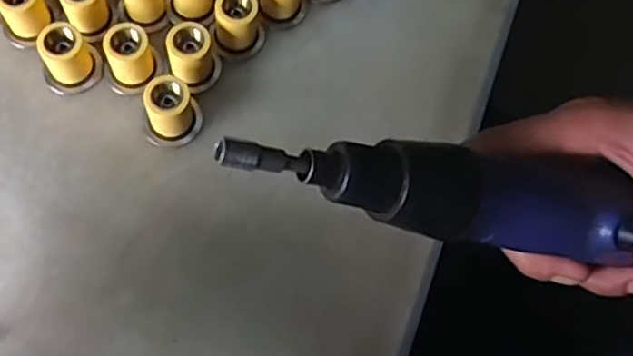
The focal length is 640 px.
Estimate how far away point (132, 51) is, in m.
0.320
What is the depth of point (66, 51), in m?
0.319
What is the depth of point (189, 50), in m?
0.321
